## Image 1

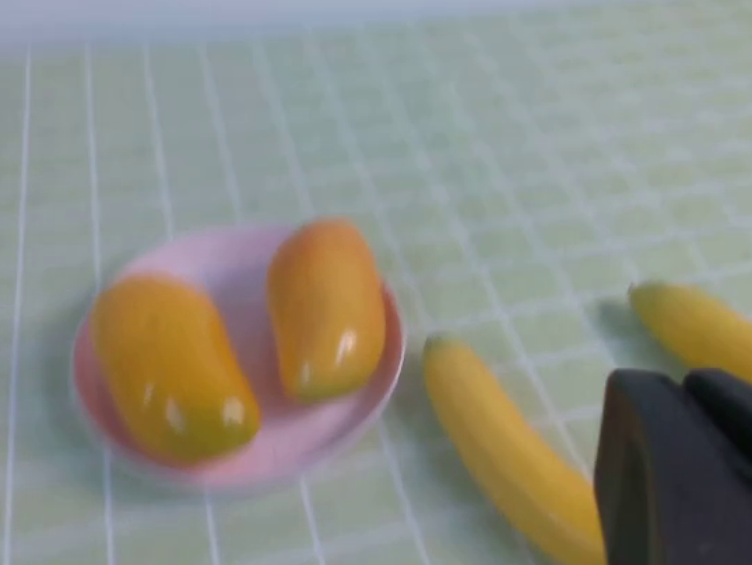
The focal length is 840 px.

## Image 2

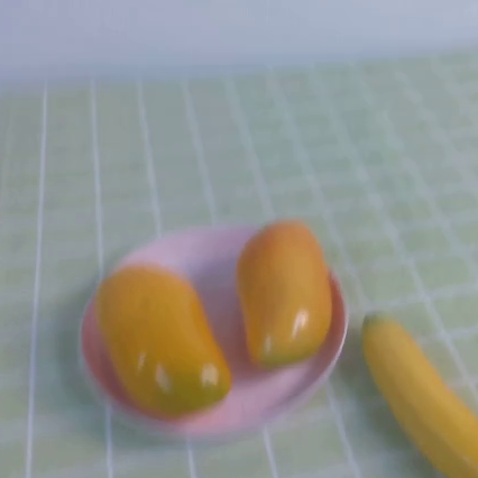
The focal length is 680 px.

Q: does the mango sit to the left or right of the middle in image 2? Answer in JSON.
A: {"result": "left"}
